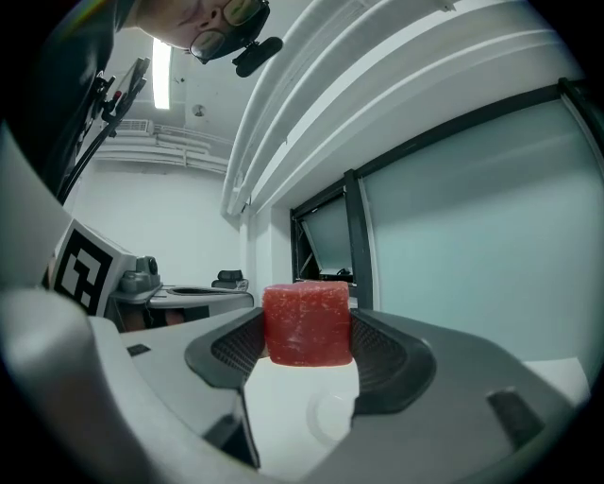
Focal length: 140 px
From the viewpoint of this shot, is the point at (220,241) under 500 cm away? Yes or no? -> yes
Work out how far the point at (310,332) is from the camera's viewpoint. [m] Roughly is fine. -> Roughly 0.09 m from the viewpoint.
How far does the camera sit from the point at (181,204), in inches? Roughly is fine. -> The camera is 75 in from the point at (181,204).
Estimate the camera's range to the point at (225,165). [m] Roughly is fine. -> The depth is 2.09 m.
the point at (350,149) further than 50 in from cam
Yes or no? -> no
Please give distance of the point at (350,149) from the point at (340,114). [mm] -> The distance is about 239 mm.
